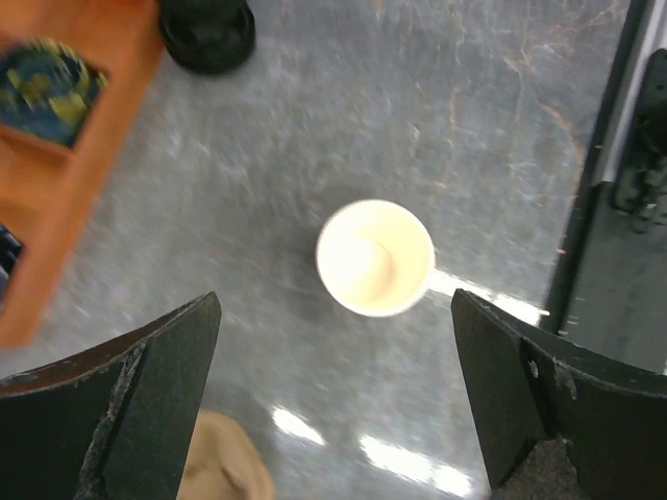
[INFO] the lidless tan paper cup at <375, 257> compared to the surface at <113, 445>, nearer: the surface at <113, 445>
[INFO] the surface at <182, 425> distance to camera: 4.5 inches
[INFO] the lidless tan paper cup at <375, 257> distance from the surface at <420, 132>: 5.6 inches
